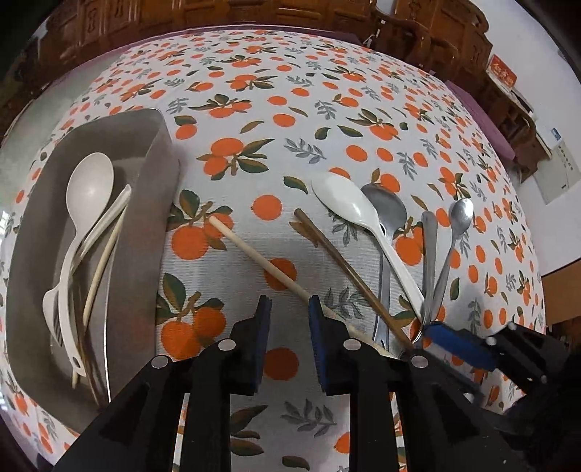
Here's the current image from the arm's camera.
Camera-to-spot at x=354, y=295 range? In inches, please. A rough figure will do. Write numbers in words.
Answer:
six inches
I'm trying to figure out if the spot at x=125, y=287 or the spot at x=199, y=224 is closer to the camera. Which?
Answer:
the spot at x=125, y=287
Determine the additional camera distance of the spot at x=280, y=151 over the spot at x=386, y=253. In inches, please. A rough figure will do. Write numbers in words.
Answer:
one inch
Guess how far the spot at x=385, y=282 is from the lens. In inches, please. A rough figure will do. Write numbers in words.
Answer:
six inches
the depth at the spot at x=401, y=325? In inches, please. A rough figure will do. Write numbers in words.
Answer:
six inches
